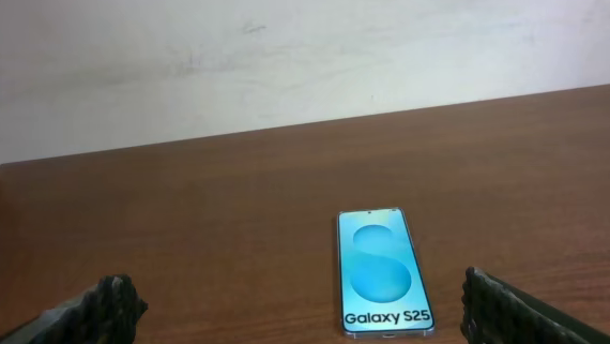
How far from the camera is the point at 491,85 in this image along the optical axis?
607 millimetres

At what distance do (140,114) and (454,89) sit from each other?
0.55m

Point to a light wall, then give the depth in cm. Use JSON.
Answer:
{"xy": [280, 49], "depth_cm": 55.9}

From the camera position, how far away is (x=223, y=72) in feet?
1.88

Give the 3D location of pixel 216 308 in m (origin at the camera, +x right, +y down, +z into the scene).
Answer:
(-0.077, 0.119, 0.304)

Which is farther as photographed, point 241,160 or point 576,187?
point 241,160

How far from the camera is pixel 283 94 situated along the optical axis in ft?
1.96

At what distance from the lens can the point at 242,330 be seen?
0.28m

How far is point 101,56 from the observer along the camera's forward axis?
1.802ft

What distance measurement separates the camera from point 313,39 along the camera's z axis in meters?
0.55

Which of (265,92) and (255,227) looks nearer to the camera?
(255,227)

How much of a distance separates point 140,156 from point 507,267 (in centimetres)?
54.8

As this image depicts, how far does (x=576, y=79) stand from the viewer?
1.999 feet

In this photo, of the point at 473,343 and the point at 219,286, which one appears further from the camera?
the point at 219,286

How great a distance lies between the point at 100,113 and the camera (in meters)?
0.60

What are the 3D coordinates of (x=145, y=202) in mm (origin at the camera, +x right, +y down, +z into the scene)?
(-215, 40, 466)

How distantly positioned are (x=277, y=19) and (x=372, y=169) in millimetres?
277

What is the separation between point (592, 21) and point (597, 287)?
0.50m
